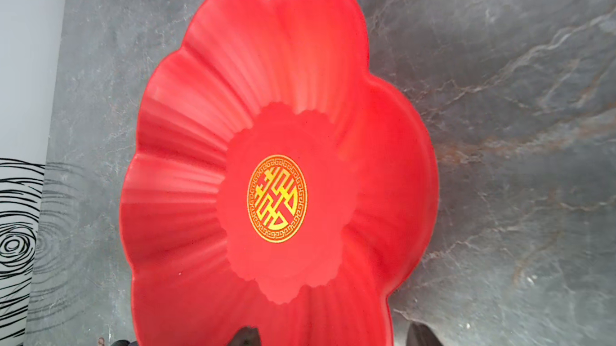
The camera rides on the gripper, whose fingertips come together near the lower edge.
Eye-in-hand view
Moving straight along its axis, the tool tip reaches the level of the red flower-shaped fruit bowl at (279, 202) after twelve centimetres.
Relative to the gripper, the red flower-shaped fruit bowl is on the left.
